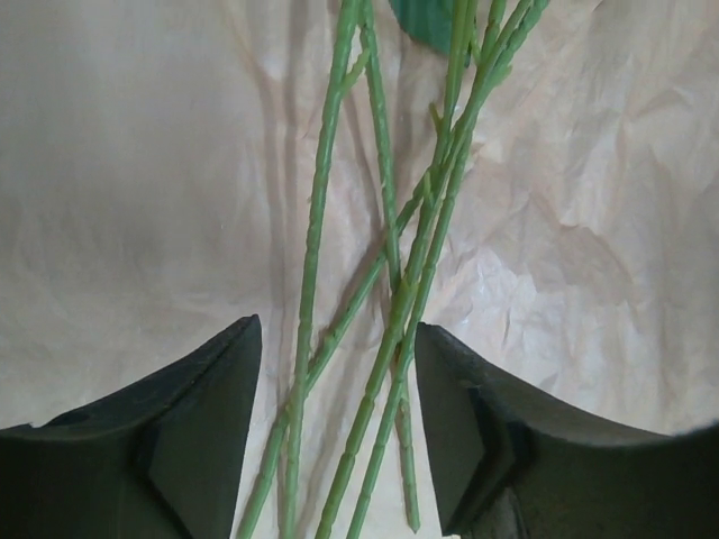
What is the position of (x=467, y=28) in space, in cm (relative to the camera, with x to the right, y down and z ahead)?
(3.9, -8.8, 17.7)

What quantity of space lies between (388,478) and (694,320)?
0.663ft

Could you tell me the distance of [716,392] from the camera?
0.971 feet

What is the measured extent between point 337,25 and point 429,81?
4.2 centimetres

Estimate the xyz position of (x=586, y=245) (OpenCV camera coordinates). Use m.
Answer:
(0.110, -0.012, 0.237)

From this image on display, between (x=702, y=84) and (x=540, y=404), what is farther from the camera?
(x=702, y=84)

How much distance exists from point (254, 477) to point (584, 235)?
0.614 ft

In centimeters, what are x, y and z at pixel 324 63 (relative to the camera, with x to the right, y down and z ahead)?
(-1.3, -7.2, 16.9)

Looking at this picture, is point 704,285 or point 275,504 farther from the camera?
point 704,285

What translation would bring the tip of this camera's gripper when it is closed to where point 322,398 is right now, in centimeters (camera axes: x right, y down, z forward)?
(-0.8, 3.1, 4.5)

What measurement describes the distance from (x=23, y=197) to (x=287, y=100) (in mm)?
86

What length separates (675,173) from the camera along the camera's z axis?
0.883 feet

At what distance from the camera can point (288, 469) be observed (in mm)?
194

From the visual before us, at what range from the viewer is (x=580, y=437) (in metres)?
0.064

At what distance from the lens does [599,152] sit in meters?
0.237

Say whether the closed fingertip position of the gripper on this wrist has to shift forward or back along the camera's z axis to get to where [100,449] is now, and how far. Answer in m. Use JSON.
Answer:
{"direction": "back", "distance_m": 0.095}

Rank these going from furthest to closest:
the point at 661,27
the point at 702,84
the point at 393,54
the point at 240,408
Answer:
the point at 702,84, the point at 661,27, the point at 393,54, the point at 240,408

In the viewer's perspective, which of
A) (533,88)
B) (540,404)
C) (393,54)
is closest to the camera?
(540,404)

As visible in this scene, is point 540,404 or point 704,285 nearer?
point 540,404

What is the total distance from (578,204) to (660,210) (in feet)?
0.219

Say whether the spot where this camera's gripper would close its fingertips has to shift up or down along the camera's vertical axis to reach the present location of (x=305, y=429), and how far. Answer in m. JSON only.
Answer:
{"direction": "down", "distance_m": 0.044}

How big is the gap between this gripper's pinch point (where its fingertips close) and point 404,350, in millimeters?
59

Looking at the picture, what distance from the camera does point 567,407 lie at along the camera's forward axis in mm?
83

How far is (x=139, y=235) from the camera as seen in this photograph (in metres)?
0.150

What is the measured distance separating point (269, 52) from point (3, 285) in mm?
109

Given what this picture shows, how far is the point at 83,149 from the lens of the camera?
14.0 centimetres

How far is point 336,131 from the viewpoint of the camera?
0.175m
